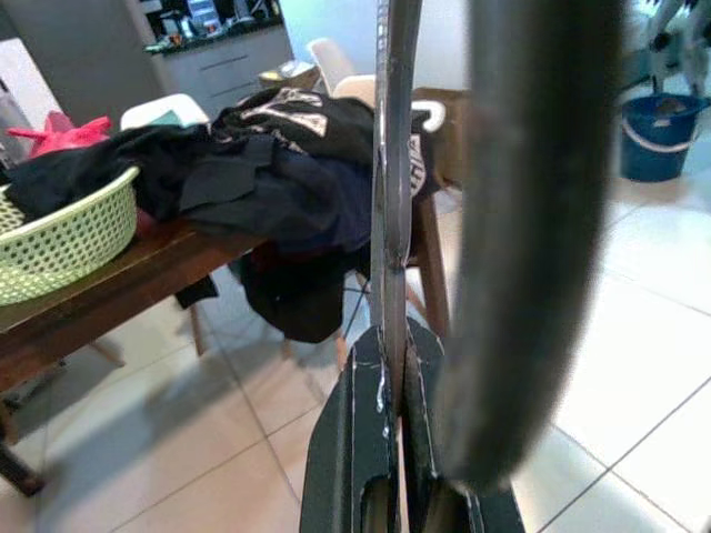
Comparing the spot at pixel 594,423 with the green basket at pixel 61,239, the object at greater depth is the spot at pixel 594,423.
Comparing the spot at pixel 31,219 with the spot at pixel 668,389, the object at greater depth is the spot at pixel 668,389.
Comparing the spot at pixel 676,370 with the spot at pixel 347,222, the object at greater depth is the spot at pixel 676,370.
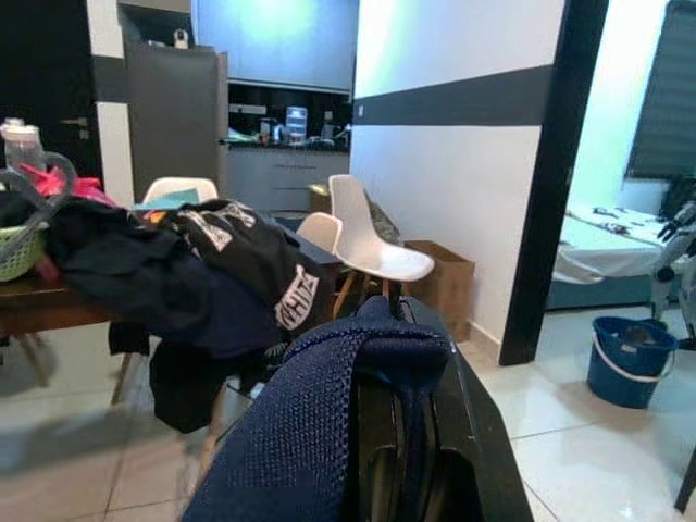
Comparing the spot at pixel 291,351 with the spot at pixel 33,168, the object at greater depth is the spot at pixel 33,168.
Comparing the spot at pixel 301,246 with the spot at pixel 332,420, the object at greater depth is the spot at pixel 301,246.
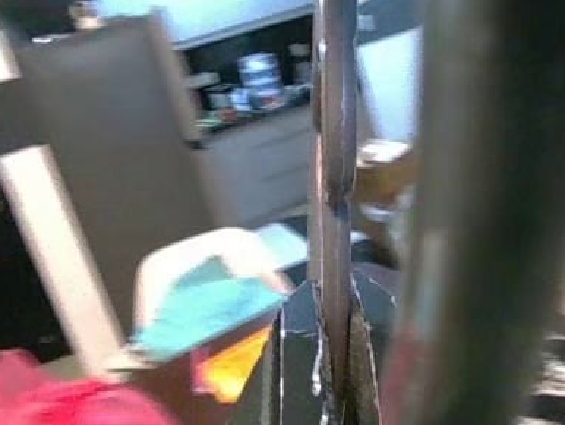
Comparing the spot at pixel 28,409 with the spot at pixel 448,409, the object at greater depth is the spot at pixel 28,409.
